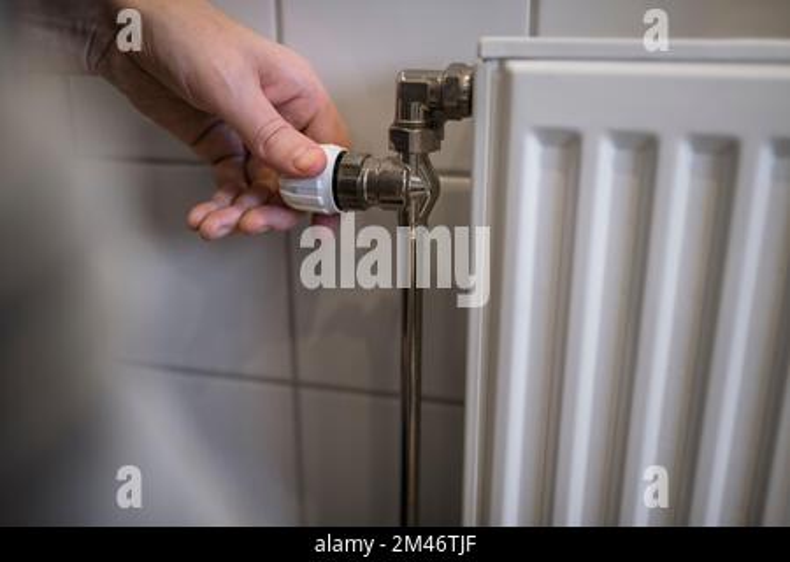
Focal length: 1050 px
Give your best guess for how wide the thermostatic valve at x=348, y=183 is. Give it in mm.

About 38 millimetres.

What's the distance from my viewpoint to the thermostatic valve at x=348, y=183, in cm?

Estimated at 63.9 centimetres.

